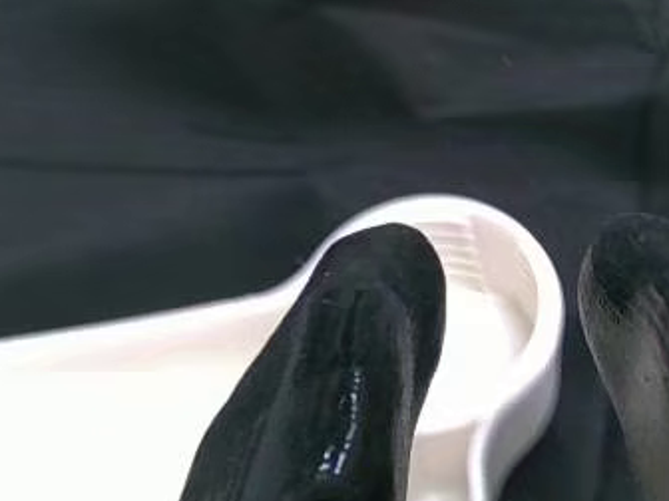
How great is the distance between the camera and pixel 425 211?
180 mm

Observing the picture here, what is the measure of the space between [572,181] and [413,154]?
4.2cm

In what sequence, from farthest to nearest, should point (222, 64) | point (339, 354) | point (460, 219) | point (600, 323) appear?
point (222, 64)
point (460, 219)
point (600, 323)
point (339, 354)

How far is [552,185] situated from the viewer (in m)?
0.201

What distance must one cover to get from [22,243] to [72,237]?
0.51 inches

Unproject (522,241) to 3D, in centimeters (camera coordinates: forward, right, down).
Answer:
(16.6, 4.0, -0.2)

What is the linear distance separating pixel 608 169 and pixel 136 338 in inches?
4.72

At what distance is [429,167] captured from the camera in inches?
8.25

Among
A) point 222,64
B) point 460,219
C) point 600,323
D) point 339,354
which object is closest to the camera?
point 339,354

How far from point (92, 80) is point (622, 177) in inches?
6.02

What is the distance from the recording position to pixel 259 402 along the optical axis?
0.224 feet

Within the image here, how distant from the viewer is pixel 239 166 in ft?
0.716

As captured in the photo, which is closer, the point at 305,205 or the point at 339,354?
the point at 339,354

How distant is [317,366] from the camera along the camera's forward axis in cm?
6.9

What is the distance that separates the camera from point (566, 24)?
227mm

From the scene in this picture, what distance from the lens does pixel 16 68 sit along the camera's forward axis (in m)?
0.254

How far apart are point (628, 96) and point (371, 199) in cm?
7.7

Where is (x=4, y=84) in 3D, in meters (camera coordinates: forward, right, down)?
(0.251, -0.096, -0.049)

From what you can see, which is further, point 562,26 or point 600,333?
point 562,26

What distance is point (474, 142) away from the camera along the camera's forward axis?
0.212m

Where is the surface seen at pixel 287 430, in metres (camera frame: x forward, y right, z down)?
(0.064, -0.003, 0.014)

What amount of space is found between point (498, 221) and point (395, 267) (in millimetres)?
94
